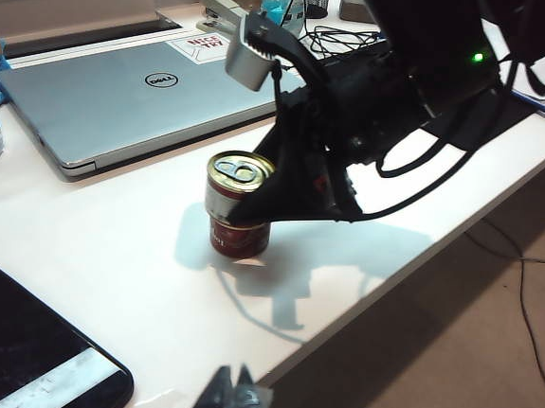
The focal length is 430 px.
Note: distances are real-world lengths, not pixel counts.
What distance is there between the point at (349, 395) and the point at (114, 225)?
Straight line: 94 cm.
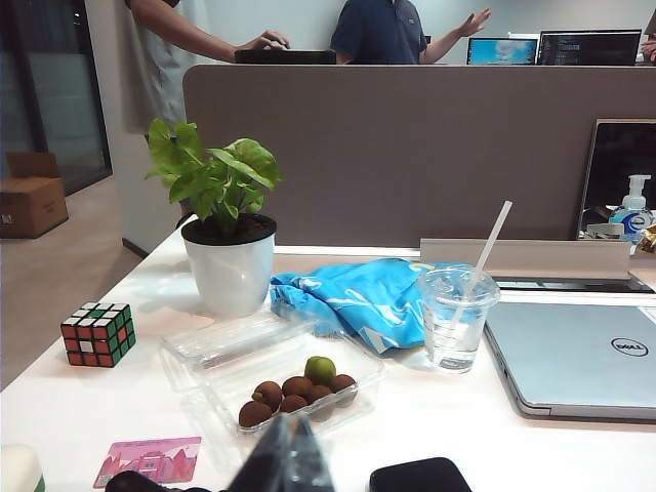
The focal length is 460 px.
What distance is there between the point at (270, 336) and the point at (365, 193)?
Straight line: 36 cm.
